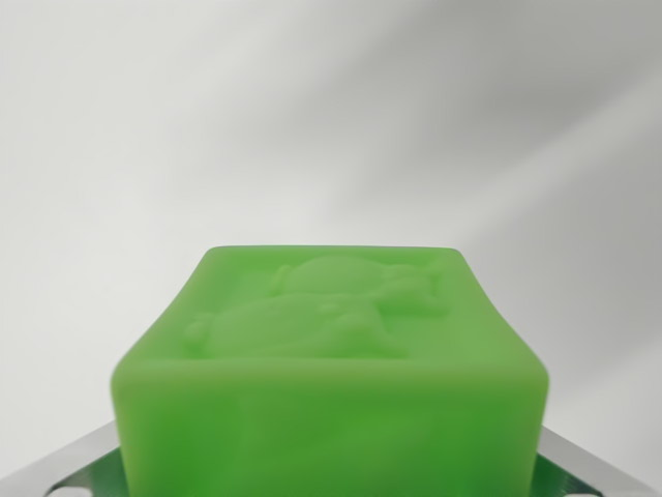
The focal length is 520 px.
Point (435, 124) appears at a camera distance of 270 millimetres.
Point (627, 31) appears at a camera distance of 257 millimetres.
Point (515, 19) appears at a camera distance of 256 millimetres.
